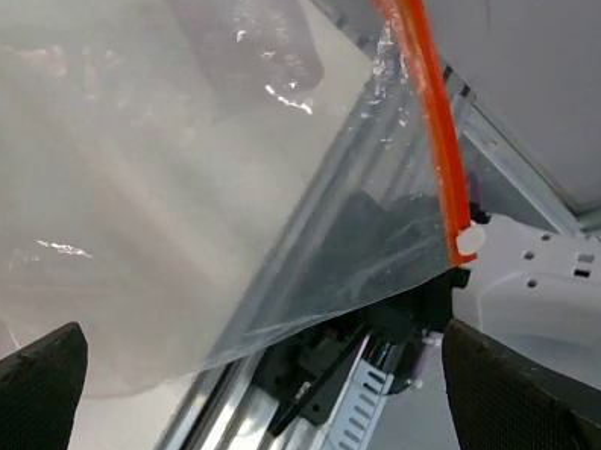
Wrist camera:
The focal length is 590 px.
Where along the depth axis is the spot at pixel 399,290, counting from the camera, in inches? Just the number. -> 14.7
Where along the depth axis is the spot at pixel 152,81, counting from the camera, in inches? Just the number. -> 18.1
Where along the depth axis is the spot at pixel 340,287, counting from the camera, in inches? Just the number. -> 19.0
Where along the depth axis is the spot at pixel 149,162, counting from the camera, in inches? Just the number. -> 17.4
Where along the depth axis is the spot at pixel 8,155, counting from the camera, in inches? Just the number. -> 15.1
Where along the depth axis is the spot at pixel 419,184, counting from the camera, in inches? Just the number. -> 23.5
